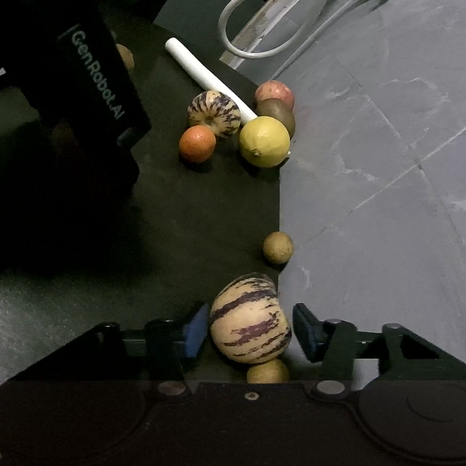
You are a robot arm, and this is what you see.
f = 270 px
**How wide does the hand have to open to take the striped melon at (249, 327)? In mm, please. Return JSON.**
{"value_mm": 41}

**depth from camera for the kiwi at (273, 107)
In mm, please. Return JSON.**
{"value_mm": 320}

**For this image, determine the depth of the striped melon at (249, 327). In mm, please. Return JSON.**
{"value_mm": 134}

